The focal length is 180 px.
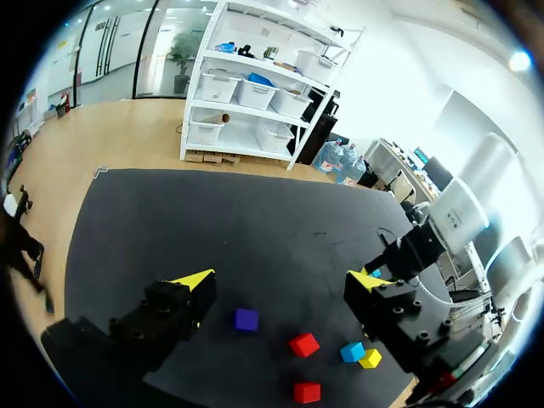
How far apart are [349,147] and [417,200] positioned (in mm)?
1591

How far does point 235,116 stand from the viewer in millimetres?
1679

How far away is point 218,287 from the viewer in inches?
9.58

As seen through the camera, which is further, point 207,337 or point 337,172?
point 337,172

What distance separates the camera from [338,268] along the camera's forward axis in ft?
1.19

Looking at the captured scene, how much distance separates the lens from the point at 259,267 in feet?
0.97

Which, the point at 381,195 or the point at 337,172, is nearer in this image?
the point at 381,195

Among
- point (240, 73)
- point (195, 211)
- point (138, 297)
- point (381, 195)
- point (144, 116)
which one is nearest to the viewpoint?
point (138, 297)

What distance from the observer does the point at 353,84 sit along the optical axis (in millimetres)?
1784

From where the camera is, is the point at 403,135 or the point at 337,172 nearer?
the point at 337,172

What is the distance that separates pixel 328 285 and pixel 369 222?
0.31 metres

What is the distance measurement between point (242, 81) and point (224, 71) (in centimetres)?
23.5

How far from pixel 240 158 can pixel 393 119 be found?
2.59m

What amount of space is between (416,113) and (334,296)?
3625 mm

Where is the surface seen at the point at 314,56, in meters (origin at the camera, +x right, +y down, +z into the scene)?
(0.262, -1.172, 1.000)

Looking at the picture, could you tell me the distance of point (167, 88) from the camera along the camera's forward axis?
1.96m

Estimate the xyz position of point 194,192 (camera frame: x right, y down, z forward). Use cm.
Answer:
(-17.8, -3.1, 34.0)

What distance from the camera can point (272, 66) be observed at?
1036mm

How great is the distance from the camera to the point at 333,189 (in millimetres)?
569

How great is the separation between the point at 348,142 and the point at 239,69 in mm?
1815

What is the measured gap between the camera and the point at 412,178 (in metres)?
2.32

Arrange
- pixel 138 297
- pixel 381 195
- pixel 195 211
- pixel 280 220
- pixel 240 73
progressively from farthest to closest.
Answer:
1. pixel 240 73
2. pixel 381 195
3. pixel 280 220
4. pixel 195 211
5. pixel 138 297

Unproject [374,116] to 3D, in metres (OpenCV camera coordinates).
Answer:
(1.453, -1.414, 2.220)
